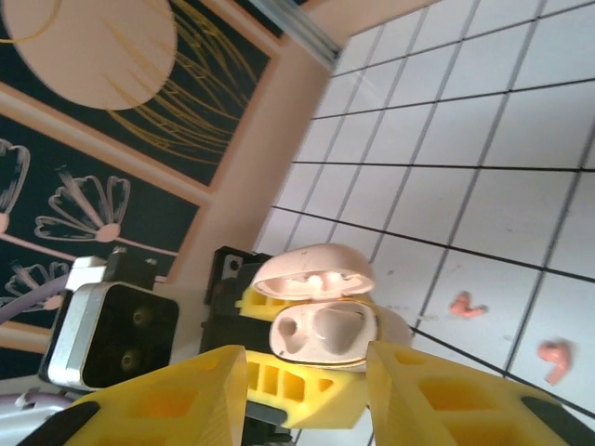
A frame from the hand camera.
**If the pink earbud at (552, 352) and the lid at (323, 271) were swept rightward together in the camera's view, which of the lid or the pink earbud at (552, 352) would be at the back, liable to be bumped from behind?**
the lid

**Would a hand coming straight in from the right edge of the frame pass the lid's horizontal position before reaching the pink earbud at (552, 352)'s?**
no

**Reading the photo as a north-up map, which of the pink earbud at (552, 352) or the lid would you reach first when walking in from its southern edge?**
the pink earbud

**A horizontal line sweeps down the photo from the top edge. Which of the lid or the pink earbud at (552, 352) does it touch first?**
the lid

